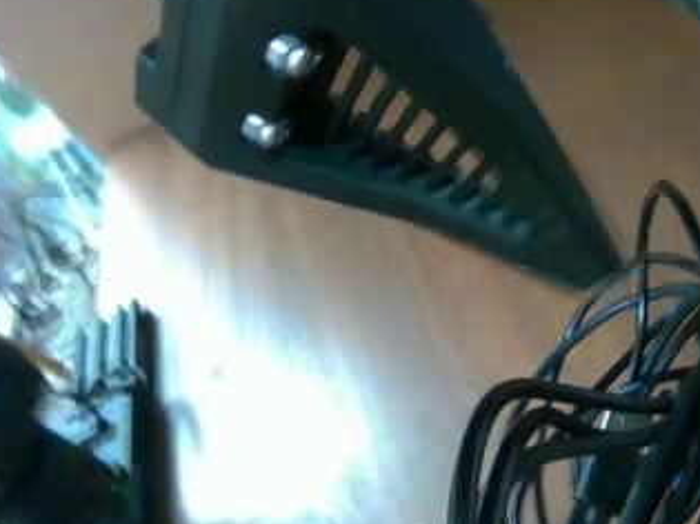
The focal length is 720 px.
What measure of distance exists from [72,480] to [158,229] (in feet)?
1.101

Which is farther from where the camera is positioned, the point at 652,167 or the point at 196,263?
the point at 196,263

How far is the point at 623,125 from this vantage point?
1.677ft

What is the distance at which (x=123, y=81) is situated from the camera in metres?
0.885

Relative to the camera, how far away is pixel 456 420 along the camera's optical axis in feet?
1.363

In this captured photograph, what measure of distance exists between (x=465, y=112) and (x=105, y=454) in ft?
1.554

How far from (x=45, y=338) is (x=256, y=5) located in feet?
8.118

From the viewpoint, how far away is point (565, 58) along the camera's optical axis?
602 millimetres

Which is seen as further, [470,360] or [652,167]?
[652,167]

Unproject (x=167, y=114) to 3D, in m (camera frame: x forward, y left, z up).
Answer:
(0.121, 0.027, 0.023)

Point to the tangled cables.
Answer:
(630,436)

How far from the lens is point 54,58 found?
0.859m

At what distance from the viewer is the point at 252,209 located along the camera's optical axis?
681mm

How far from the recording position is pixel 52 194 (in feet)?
8.429

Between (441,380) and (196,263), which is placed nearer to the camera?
(441,380)

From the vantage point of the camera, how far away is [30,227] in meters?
2.572

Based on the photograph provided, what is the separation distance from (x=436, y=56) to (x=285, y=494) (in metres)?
0.388

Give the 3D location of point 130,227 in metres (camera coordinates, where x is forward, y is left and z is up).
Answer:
(0.768, 0.212, 0.032)
